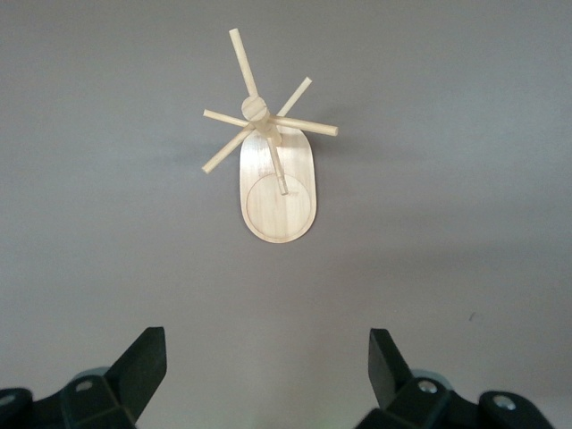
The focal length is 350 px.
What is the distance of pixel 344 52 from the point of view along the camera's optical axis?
1.986 ft

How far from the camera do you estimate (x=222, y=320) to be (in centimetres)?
67.4

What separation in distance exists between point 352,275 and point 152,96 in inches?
19.46

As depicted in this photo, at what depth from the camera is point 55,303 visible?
681 mm

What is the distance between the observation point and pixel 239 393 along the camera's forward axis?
0.693 m

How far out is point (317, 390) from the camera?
686 mm

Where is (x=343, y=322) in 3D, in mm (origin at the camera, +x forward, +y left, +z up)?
(667, -106, -200)

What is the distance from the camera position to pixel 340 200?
63.7cm

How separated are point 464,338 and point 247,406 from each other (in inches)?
17.68

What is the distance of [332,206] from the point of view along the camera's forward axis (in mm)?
639

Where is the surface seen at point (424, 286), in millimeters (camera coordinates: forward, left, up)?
(652, -257, -129)

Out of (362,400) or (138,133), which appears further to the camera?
(362,400)

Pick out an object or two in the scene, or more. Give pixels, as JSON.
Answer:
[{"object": "bamboo mug rack", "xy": [274, 171]}]

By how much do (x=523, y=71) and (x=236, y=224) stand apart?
1.892 ft

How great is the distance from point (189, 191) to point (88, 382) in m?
0.564

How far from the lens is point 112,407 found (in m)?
0.090

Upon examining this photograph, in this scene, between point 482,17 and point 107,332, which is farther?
point 107,332
